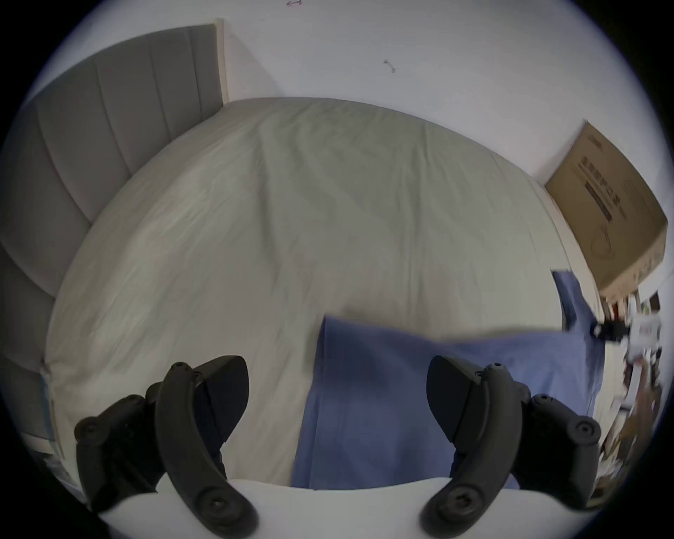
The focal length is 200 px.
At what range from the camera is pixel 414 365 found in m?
0.146

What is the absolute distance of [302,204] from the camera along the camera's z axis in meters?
0.225

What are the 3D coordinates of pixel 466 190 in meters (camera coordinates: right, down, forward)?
(0.243, -0.151, 0.306)

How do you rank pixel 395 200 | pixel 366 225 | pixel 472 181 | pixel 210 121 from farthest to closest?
pixel 210 121 > pixel 472 181 > pixel 395 200 > pixel 366 225

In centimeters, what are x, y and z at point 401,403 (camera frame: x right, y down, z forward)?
(5.1, 10.5, 13.0)

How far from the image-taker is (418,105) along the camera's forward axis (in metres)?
0.518

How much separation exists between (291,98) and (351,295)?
72.5 cm

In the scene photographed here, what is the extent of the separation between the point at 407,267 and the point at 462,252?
3.62 inches

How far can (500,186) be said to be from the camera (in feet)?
1.205

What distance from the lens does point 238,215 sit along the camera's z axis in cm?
20.6

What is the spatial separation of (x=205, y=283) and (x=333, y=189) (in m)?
0.187

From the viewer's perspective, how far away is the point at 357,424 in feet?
0.392

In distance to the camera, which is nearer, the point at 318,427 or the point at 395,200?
the point at 318,427

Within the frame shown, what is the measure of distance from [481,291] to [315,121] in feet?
1.519

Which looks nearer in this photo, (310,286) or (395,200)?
(310,286)

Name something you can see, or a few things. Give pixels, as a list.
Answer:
- grey padded headboard (91, 146)

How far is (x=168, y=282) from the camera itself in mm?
155

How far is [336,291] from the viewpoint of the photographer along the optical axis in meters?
0.175
